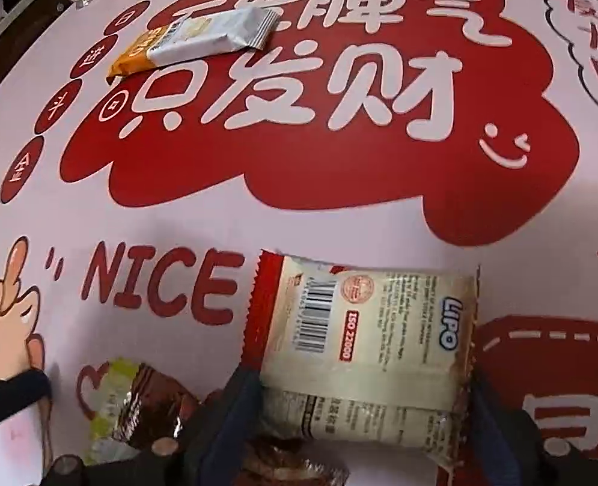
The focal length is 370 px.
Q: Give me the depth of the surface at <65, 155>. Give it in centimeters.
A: 22.6 centimeters.
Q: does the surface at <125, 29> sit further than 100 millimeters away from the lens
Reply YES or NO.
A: YES.
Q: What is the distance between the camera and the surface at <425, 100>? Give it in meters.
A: 0.170 meters from the camera.
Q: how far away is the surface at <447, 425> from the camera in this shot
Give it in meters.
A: 0.090 meters.
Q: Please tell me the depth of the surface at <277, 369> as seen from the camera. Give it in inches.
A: Looks like 4.7 inches.
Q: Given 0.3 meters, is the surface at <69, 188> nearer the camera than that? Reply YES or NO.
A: YES.
